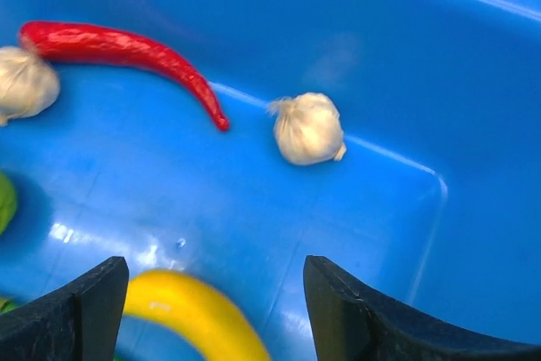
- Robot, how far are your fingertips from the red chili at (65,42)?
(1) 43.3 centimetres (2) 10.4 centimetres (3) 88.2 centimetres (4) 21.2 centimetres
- (4) 21.2 centimetres
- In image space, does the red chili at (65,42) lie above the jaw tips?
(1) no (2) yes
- (2) yes
